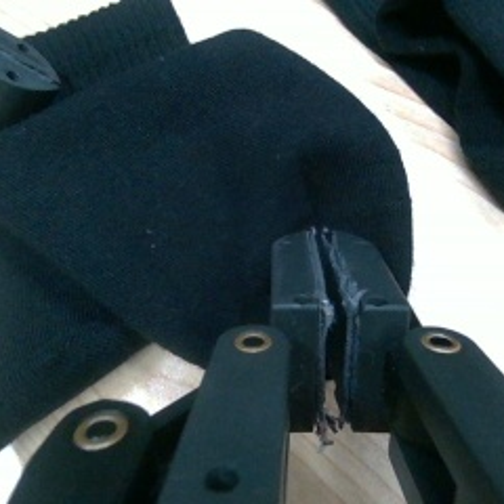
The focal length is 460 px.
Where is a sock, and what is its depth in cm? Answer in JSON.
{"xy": [124, 202], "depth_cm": 9.5}
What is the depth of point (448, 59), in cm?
14.2
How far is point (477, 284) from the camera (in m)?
0.117
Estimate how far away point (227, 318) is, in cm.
9.5
